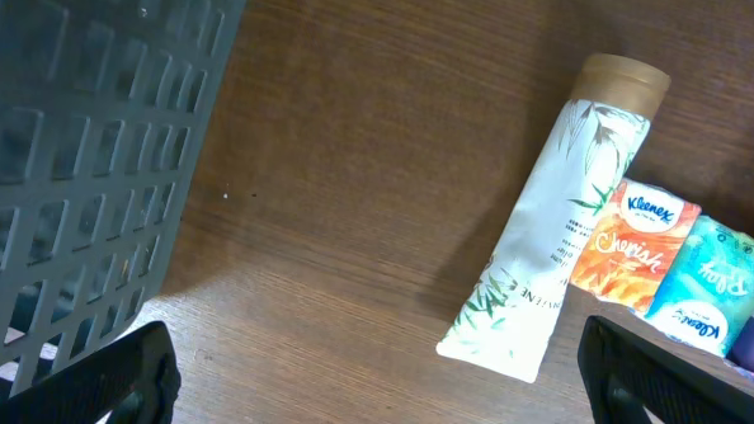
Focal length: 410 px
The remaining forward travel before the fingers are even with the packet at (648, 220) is 15.1cm.
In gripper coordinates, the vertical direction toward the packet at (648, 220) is down.
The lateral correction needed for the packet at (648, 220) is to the right.
